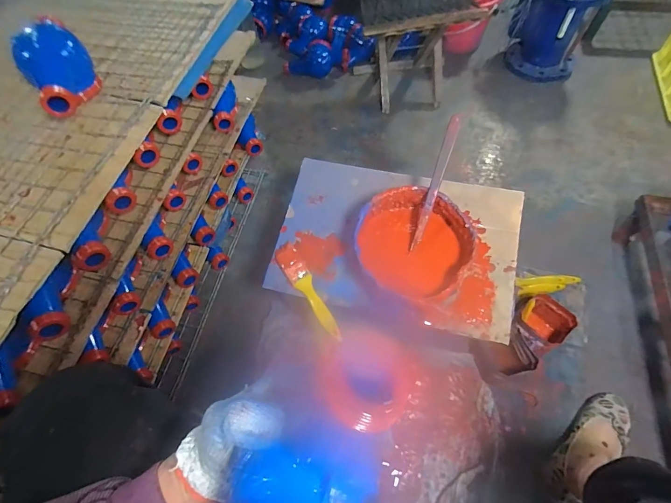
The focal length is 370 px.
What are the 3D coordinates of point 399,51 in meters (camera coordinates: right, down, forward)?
(0.195, -0.613, 1.134)

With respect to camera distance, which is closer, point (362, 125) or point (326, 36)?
point (362, 125)

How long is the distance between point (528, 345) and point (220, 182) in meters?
0.742

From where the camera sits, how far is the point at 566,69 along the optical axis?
3.627 feet

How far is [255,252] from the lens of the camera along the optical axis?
916 millimetres

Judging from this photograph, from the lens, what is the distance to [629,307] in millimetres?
783

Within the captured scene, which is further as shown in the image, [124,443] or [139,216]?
[139,216]

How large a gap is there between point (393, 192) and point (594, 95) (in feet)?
3.123

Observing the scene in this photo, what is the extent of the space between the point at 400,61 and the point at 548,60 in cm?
42.8

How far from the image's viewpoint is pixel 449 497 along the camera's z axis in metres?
0.597

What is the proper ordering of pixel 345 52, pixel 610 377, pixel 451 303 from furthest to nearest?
pixel 345 52
pixel 610 377
pixel 451 303

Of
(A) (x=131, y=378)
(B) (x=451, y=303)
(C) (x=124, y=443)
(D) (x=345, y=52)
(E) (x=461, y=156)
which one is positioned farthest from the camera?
(D) (x=345, y=52)

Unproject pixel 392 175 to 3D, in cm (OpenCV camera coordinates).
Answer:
(9.9, -13.1, 63.9)

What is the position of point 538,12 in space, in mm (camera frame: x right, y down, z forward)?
(572, -673, 1041)

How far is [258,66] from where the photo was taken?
1.260m

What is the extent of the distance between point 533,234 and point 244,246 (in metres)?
0.713

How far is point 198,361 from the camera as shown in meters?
0.782

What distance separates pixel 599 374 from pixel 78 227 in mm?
923

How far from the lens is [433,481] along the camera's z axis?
2.065 feet

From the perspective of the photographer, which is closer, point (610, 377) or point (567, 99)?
point (610, 377)

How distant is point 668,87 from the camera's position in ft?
3.453

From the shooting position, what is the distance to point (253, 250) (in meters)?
0.920

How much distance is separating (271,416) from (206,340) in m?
0.640
